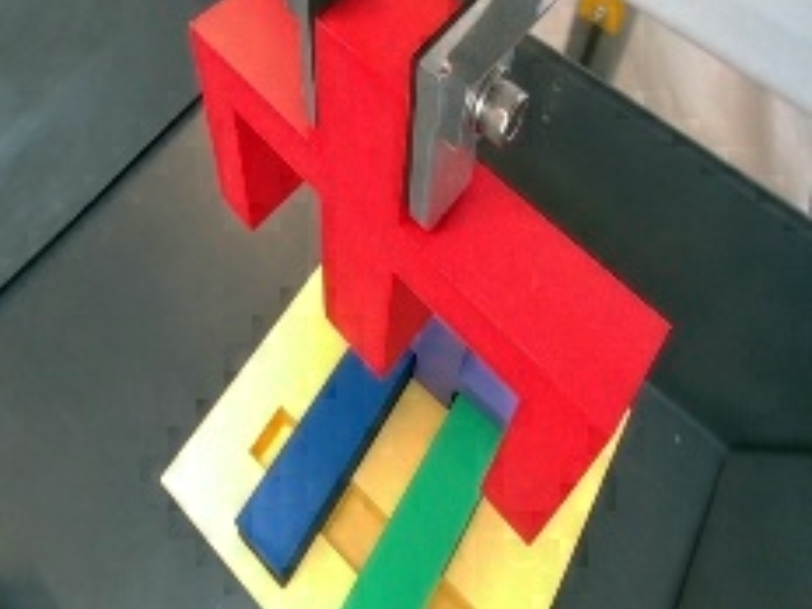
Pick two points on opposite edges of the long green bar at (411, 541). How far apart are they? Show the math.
True size ≈ 3.6 cm
Opposite edges: (386, 529), (445, 558)
Apparent size = √((445 − 386)² + (558 − 529)²) = 66 px
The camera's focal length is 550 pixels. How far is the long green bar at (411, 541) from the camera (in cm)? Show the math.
Depth = focal length × true size ÷ apparent size = 550 × 3.6 ÷ 66 = 30.0 cm
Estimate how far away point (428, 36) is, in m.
0.128
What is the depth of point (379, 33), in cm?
12.8
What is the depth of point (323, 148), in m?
0.155
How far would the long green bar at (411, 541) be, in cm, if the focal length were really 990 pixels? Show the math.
Depth = focal length × true size ÷ apparent size = 990 × 3.6 ÷ 66 = 54.0 cm
